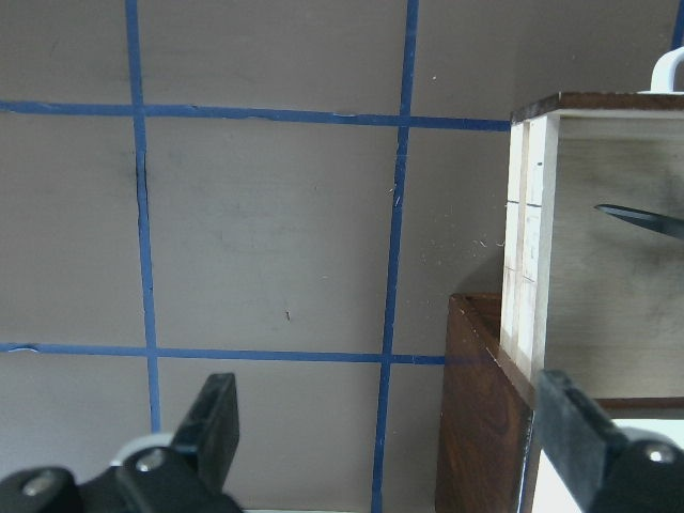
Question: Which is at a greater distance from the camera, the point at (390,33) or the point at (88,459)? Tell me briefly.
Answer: Probably the point at (88,459).

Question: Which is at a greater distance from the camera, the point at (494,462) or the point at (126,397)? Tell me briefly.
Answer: Probably the point at (126,397).

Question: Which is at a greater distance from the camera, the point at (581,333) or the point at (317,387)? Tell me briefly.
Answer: Probably the point at (317,387).

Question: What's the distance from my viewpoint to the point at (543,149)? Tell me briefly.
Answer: Its depth is about 12.1 inches.

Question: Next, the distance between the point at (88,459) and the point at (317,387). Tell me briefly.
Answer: I'd say 10.3 inches.

